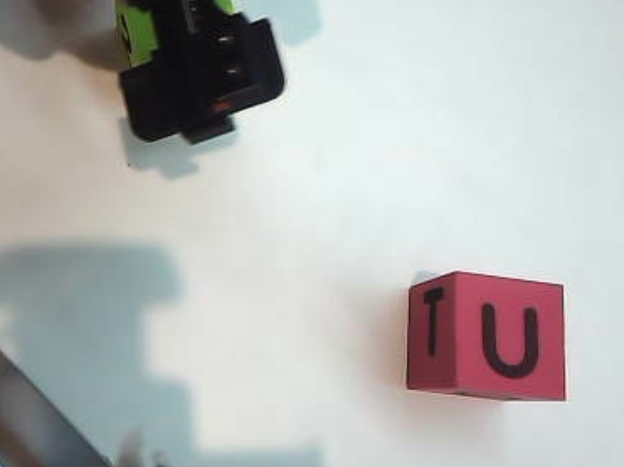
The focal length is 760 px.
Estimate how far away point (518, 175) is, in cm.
41.0
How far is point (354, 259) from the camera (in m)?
0.387
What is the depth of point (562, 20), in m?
0.439
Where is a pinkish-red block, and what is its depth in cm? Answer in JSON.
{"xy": [483, 331], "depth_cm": 33.1}
